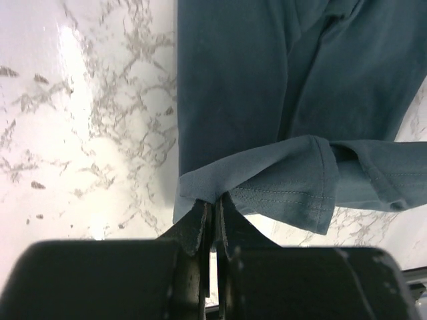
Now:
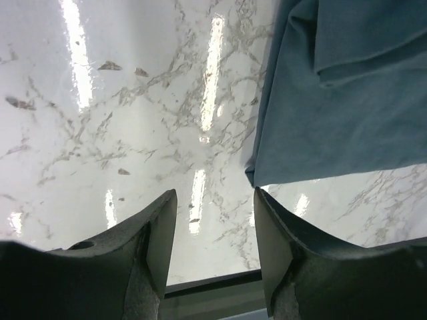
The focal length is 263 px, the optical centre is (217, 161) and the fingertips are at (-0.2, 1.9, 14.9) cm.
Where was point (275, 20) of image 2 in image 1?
[176, 28]
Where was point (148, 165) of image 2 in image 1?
[64, 178]
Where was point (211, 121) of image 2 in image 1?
[126, 131]
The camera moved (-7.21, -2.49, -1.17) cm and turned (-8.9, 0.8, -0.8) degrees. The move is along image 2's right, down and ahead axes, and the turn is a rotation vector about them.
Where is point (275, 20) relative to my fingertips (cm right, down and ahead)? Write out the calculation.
Match in image 1: (176, 28)
Lens distortion: small
With the camera's turn undone = (176, 28) rotated by (8.9, -0.8, 0.8) degrees = (170, -29)
Shift in x = 170 - 275 = -105 px
Pixels from centre = 170 - 217 = -47 px
Depth = (focal length · move right - pixels from centre · move ahead) / shift = (263 · (-7.21) - (-47) · (-1.17)) / (-105) = (-1896.23 - 54.99) / (-105) = -1951.22 / (-105) = 18.6 cm
Right of the camera ≈ 4.2 cm
Down from the camera ≈ -10.1 cm
Offset = (right, down, depth) - fingertips = (4.2, -10.1, 18.6) - (-0.2, 1.9, 14.9) = (4.4, -12.0, 3.7) cm
Would closing now pinch that exact spot? no
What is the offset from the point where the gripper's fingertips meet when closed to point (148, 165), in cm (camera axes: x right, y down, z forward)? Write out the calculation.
Match in image 1: (64, 178)
Lens distortion: small
With the camera's turn undone = (64, 178) rotated by (8.9, -0.8, 0.8) degrees = (59, 135)
Shift in x = 59 - 148 = -89 px
Pixels from centre = 59 - 217 = -158 px
Depth = (focal length · move right - pixels from centre · move ahead) / shift = (263 · (-7.21) - (-158) · (-1.17)) / (-89) = (-1896.23 - 184.86) / (-89) = -2081.09 / (-89) = 23.4 cm
Right of the camera = (x - centre x) · depth / focal length = (148 - 217) · 23.4 / 263 = -6.1 cm
Down from the camera = (y - centre y) · depth / focal length = (165 - 161) · 23.4 / 263 = 0.4 cm
Offset = (right, down, depth) - fingertips = (-6.1, 0.4, 23.4) - (-0.2, 1.9, 14.9) = (-5.9, -1.5, 8.5) cm
Would closing now pinch that exact spot? no
